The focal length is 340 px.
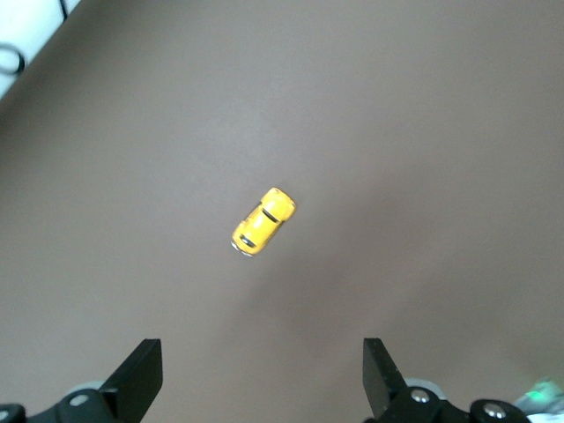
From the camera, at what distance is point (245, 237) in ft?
1.610

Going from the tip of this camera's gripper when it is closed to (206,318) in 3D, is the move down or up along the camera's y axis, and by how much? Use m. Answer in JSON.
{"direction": "down", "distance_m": 0.098}

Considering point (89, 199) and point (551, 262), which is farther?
point (551, 262)

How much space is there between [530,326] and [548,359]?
0.066m

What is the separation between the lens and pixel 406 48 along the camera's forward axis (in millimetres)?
496

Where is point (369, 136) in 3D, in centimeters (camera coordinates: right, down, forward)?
(12.7, -11.8, 50.8)

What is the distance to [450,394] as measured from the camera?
1.832 feet

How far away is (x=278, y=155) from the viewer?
1.664 feet

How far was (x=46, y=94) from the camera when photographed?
48.3cm

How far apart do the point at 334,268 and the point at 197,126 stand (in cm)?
29.6

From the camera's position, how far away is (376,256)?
0.529 meters

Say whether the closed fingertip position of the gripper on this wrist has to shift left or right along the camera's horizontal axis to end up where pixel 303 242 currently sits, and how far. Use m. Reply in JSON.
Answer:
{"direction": "right", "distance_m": 0.039}

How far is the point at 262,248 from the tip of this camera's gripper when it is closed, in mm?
357

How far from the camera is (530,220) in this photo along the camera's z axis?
531 mm

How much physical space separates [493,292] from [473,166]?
203 millimetres

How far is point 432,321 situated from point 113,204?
0.526 m

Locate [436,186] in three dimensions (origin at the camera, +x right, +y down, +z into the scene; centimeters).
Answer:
(23.2, -4.4, 52.0)

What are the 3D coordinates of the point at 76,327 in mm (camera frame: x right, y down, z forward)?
(-323, 173, 524)

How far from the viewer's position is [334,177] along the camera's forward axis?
514 millimetres

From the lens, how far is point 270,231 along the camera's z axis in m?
0.495

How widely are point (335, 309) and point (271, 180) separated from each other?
0.225 meters

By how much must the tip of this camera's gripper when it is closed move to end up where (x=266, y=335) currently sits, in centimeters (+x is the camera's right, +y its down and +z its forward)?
(-1.8, 12.7, 37.3)

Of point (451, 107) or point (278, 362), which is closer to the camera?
point (451, 107)

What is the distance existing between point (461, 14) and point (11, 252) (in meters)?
0.754

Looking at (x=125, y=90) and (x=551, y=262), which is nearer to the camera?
(x=125, y=90)
